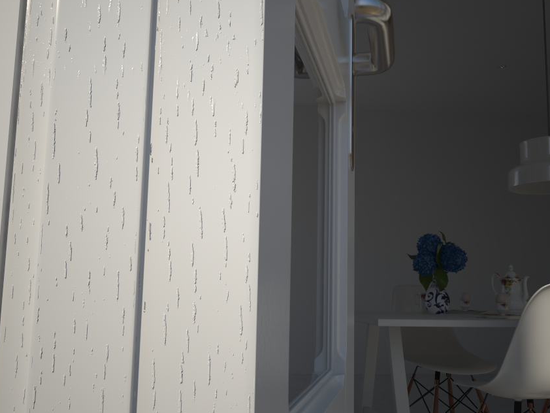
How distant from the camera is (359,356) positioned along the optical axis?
5405mm

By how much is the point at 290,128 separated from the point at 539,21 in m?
4.09

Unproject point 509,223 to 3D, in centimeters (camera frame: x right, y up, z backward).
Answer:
(235, -17, -577)

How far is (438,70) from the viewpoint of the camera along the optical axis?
4.75m

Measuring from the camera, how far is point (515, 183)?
8.59ft

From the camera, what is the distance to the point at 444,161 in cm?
578

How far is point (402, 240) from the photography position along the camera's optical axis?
5.61 metres

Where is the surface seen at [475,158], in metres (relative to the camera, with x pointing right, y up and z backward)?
(2.03, 0.49, -5.83)

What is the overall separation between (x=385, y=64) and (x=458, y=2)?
3244mm

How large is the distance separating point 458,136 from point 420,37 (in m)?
1.94

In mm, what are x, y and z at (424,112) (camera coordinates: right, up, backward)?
(1514, 947, -5831)

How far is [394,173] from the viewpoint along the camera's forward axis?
18.7 feet

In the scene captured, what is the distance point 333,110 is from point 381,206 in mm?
5005

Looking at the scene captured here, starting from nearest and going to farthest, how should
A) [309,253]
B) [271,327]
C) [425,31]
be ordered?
[271,327], [425,31], [309,253]

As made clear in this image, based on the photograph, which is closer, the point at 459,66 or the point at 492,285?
the point at 492,285

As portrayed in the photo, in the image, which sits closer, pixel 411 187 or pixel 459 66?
pixel 459 66

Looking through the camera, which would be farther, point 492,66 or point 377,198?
point 377,198

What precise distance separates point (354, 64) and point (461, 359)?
2562 mm

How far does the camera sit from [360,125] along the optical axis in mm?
5726

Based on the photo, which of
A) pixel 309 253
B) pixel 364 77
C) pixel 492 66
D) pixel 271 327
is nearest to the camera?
pixel 271 327

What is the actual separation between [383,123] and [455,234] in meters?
1.31

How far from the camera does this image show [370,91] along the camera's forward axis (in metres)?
5.28

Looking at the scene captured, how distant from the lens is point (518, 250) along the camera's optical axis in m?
5.75
